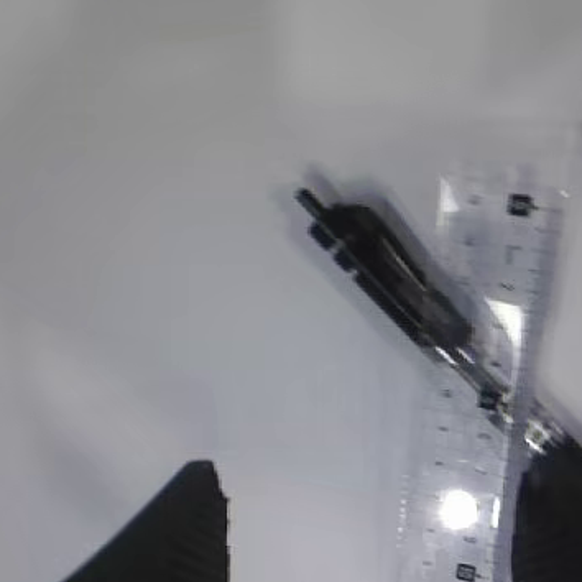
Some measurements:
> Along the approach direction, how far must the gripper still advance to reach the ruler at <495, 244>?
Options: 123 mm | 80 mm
80 mm
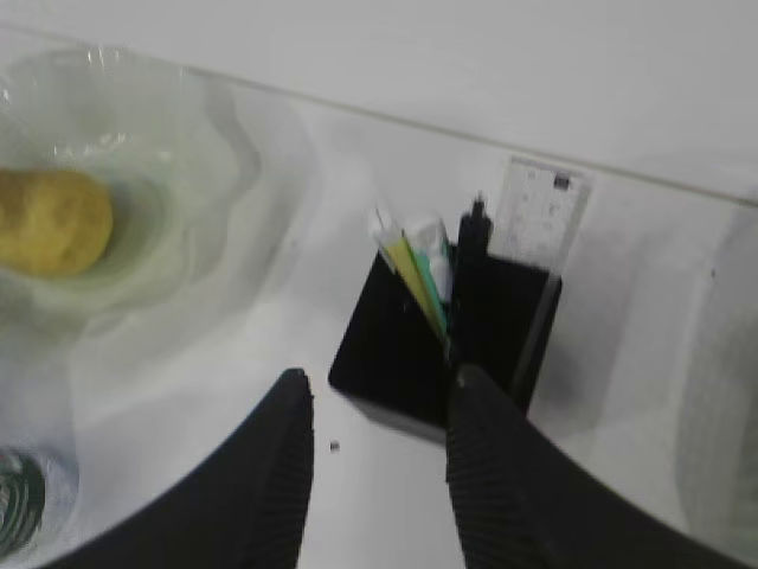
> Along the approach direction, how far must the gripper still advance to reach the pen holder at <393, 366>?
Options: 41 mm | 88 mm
88 mm
